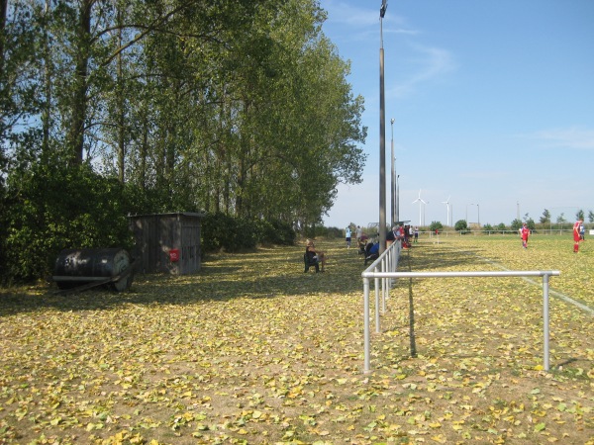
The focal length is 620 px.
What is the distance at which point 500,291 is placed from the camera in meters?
15.0

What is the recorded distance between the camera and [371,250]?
23312mm

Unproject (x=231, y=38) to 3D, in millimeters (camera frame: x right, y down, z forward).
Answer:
(-2398, -6725, 22562)

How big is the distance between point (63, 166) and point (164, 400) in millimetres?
13979

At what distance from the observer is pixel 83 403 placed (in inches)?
250

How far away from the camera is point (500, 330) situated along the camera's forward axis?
9594 millimetres

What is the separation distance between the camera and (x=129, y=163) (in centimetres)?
2953

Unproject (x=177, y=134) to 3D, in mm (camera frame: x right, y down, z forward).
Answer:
(-4751, -3489, 24672)

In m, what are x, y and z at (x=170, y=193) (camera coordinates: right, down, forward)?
(-5.73, -1.33, 28.12)

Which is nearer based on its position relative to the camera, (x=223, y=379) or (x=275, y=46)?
(x=223, y=379)

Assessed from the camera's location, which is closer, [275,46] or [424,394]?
[424,394]

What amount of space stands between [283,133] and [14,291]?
67.7 feet

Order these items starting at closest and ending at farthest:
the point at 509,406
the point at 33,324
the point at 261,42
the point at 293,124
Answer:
the point at 509,406
the point at 33,324
the point at 261,42
the point at 293,124

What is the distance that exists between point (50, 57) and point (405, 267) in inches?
577

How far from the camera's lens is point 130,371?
7.75 metres

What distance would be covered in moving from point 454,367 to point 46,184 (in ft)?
46.8

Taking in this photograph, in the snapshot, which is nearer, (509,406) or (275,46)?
(509,406)

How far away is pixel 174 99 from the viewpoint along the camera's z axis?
2456 centimetres

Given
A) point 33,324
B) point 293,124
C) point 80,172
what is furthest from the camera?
point 293,124

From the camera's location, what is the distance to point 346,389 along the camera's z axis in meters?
6.59

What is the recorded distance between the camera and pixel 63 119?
815 inches

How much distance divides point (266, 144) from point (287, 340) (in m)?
27.1

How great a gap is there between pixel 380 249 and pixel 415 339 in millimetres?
9036
